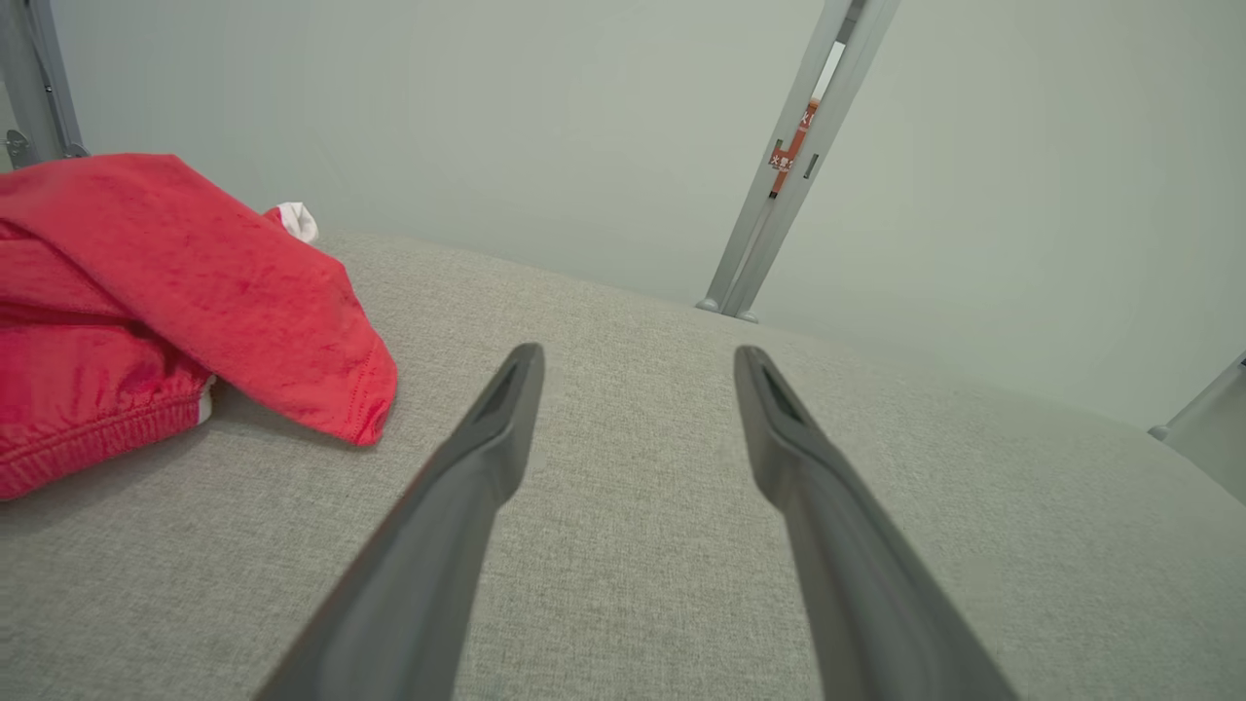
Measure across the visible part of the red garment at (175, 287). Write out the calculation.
Physical size ~ 12.0 cm
Edges: (156, 156), (196, 422)
Size in the image = sqrt((196 - 156)**2 + (422 - 156)**2) = 269 px
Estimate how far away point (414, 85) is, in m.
0.616
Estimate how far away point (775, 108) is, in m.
0.628
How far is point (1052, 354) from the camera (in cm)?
80.9
